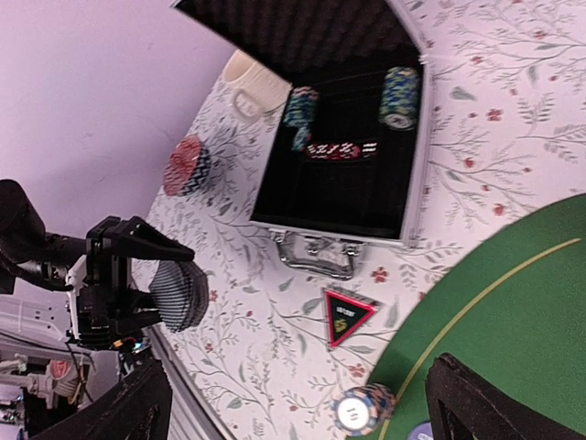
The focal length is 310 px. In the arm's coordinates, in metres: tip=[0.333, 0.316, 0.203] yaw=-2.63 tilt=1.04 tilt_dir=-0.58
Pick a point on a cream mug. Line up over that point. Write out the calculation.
Cream mug: at (263, 89)
Spot straight below the gripper: (441, 351)
Gap right in the image ≈ -0.168 m
Gap up in the image ≈ 0.369 m
Image right, in the arm's axes = (cos(yaw), sin(yaw)) = (cos(-2.63), sin(-2.63)) = (-0.872, -0.490)
Image up, in the arm's axes = (-sin(yaw), cos(yaw)) = (0.490, -0.872)
Move = gap right × image right + gap up × image up = -0.168 × (-0.872, -0.490) + 0.369 × (0.490, -0.872) = (0.327, -0.239) m
New position = tip + move = (0.333, 0.316) + (0.327, -0.239) = (0.660, 0.077) m
Distance to move = √(0.327² + (-0.239)²) = 0.405 m
Lined up before moving (within 0.02 m)? 0.405 ≥ 0.02, so no
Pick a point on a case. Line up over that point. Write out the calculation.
Case: at (336, 48)
Spot straight below the gripper: (441, 351)
Gap right in the image ≈ -0.027 m
Gap up in the image ≈ 0.327 m
Image right, in the arm's axes = (cos(yaw), sin(yaw)) = (cos(-2.63), sin(-2.63)) = (-0.872, -0.490)
Image up, in the arm's axes = (-sin(yaw), cos(yaw)) = (0.490, -0.872)
Move = gap right × image right + gap up × image up = -0.027 × (-0.872, -0.490) + 0.327 × (0.490, -0.872) = (0.184, -0.272) m
New position = tip + move = (0.333, 0.316) + (0.184, -0.272) = (0.517, 0.044) m
Distance to move = √(0.184² + (-0.272)²) = 0.328 m
Lined up before moving (within 0.02 m)? 0.328 ≥ 0.02, so no
